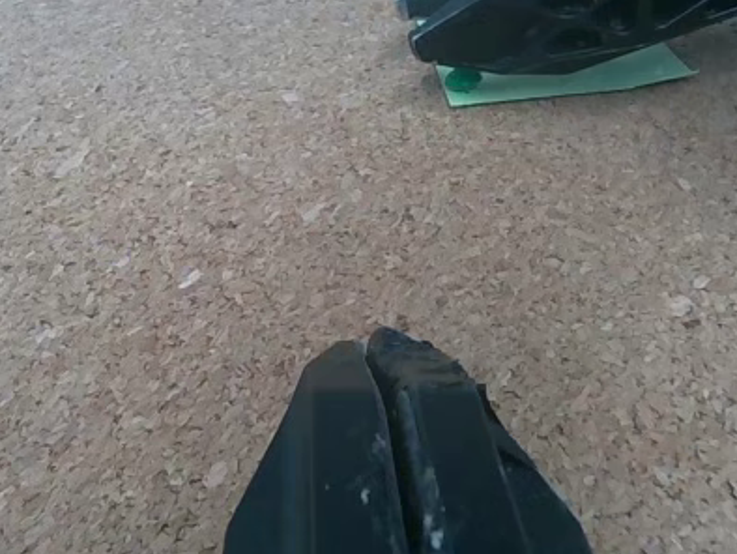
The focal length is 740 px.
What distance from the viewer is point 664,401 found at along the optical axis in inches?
4.19

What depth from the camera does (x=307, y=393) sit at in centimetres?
8.2

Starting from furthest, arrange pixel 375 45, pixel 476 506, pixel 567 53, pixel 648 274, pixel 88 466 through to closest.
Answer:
pixel 375 45, pixel 567 53, pixel 648 274, pixel 88 466, pixel 476 506

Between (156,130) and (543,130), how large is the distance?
77 millimetres

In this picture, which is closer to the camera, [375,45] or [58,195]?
[58,195]

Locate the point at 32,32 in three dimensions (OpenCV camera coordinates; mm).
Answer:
(-81, -59, 172)

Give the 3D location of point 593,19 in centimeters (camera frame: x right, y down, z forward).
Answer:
(4.0, -4.6, 13.7)

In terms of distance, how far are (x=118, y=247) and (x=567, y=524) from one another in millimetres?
87

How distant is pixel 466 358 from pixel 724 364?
37 mm

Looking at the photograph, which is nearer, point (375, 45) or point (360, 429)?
point (360, 429)

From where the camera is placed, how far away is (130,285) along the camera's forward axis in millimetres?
118

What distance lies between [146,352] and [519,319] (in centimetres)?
5.7

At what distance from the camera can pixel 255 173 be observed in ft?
0.453

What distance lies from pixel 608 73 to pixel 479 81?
0.092 ft

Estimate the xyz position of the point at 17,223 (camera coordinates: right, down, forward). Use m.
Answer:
(-0.063, -0.010, 0.127)

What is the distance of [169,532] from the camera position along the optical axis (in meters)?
0.090

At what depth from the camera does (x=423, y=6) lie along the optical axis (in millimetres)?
156

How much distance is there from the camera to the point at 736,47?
17.2cm

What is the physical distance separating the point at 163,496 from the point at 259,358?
0.025 m

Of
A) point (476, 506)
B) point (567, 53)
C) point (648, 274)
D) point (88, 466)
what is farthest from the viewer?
point (567, 53)

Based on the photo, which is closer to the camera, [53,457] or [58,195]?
[53,457]

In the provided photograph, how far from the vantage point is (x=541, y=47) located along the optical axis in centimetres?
14.3

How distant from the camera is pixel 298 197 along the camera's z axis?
13.4 cm
